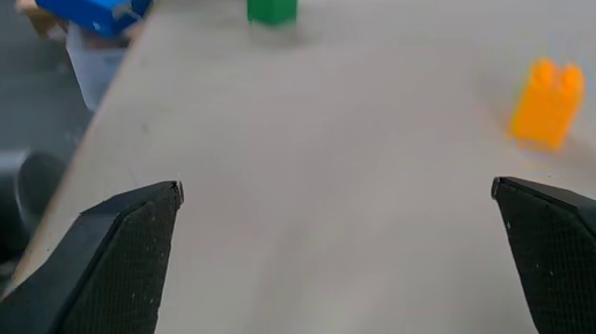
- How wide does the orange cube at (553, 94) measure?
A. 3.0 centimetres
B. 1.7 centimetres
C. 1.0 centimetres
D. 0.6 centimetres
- A
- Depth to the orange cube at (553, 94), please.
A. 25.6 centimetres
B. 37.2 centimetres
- A
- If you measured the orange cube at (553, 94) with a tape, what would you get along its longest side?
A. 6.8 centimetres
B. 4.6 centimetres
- B
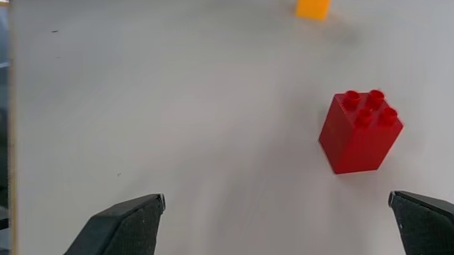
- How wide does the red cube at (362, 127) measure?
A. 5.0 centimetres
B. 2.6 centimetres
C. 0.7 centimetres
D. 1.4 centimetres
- A
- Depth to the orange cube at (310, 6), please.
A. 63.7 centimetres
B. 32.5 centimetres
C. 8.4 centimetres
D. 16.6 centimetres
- B
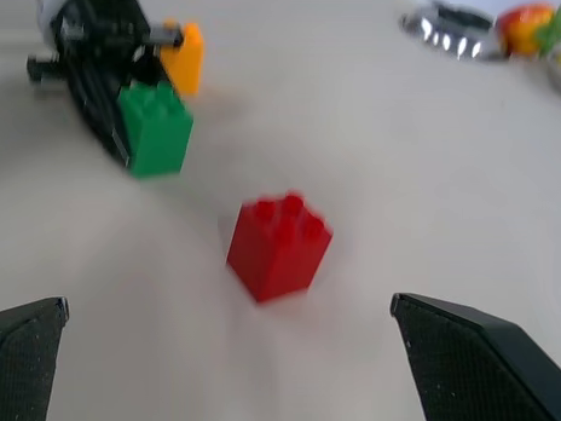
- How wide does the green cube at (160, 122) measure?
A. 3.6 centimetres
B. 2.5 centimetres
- A
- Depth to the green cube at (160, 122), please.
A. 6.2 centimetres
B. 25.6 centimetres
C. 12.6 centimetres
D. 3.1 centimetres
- B
